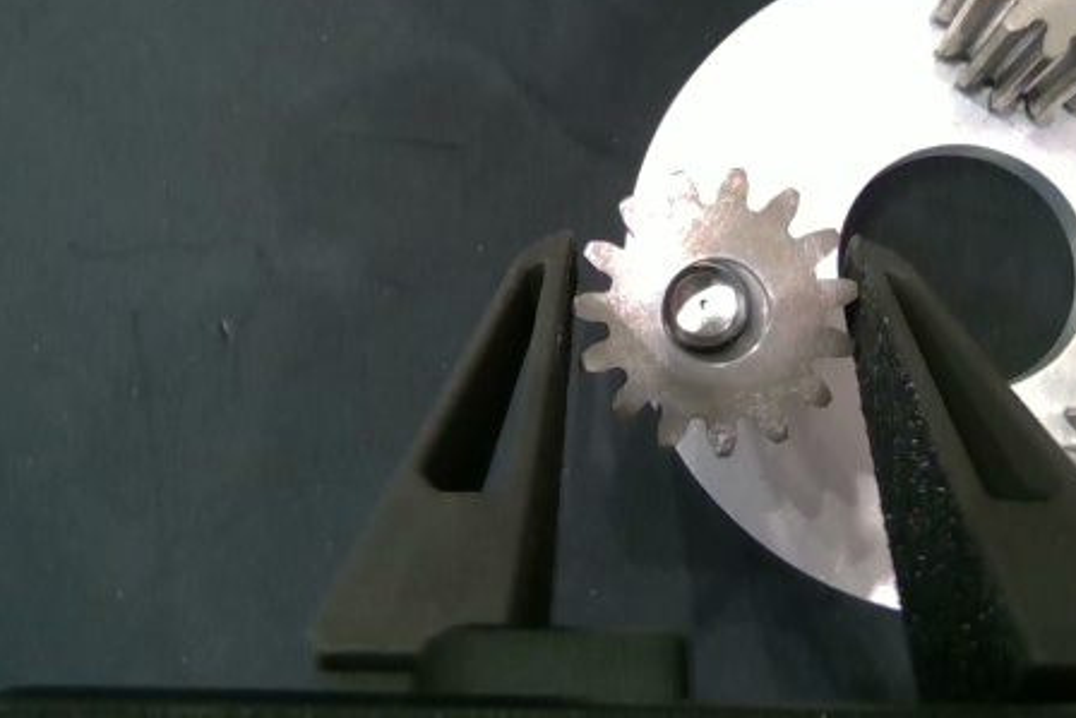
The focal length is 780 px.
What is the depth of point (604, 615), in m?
0.159
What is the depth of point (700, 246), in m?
0.114
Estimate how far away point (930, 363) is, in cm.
9.9
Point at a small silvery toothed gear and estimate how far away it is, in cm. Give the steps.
Pixel: (716, 306)
Edge pixels: (696, 188), (738, 431)
Span in the image = sqrt((738 - 696)**2 + (431 - 188)**2) = 247 px
Actual span ~ 3.6 cm
Depth = focal length * actual span / span in the image = 780 * 3.6 / 247 = 11.4 cm
